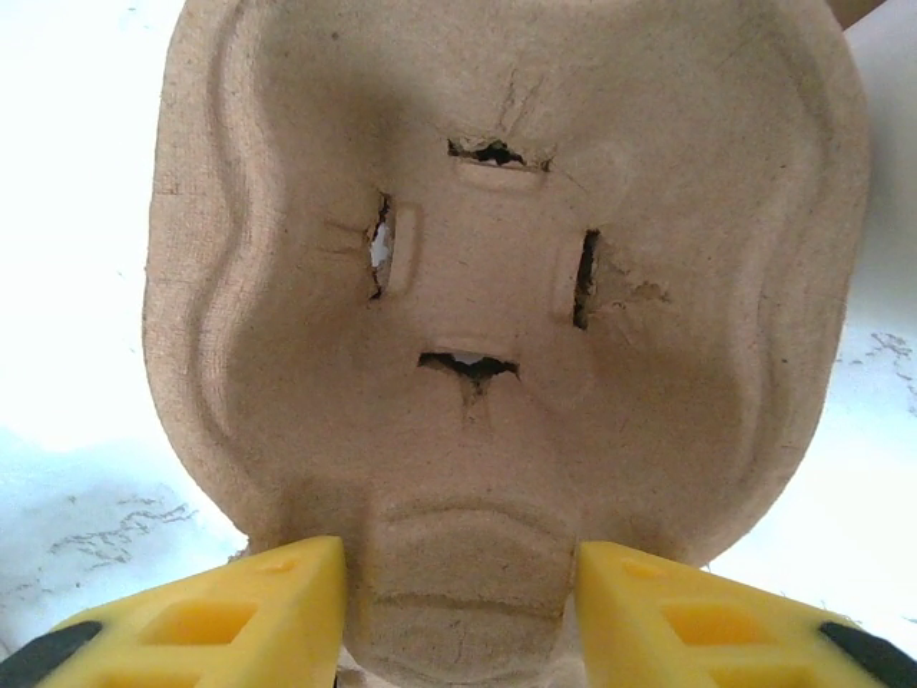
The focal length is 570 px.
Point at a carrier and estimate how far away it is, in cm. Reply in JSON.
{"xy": [487, 258], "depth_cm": 12.2}
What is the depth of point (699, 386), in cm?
9.8
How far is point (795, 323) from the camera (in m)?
0.09
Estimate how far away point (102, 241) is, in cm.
15.3
